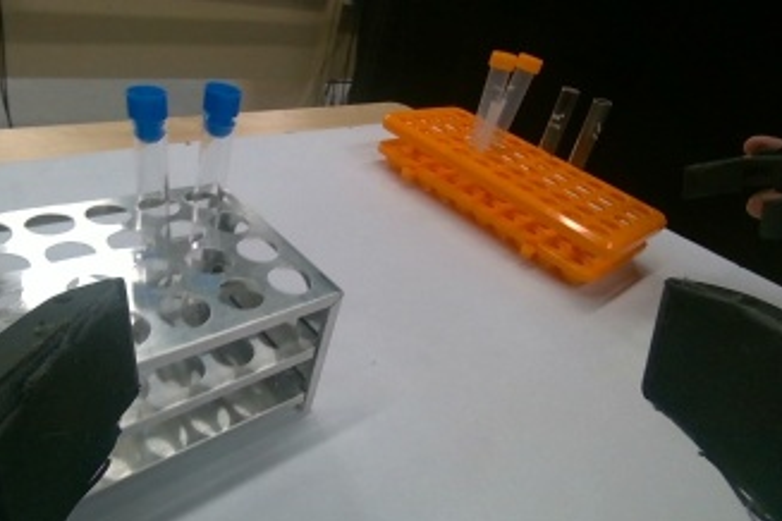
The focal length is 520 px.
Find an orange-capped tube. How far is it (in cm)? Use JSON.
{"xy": [501, 58], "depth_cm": 42.4}
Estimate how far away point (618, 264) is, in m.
0.418
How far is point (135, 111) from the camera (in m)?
0.206
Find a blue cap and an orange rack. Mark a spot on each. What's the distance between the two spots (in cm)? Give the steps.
Blue cap: pixel (147, 96), depth ≈ 20.5 cm
Orange rack: pixel (575, 225), depth ≈ 38.8 cm
Offset across the image ≈ 25.7 cm
Depth offset = 38.8 - 20.5 = 18.3 cm
Straight-line distance = sqrt(offset across the image^2 + depth offset^2) = sqrt(25.7^2 + 18.3^2) = 31.5 cm
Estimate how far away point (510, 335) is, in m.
0.344
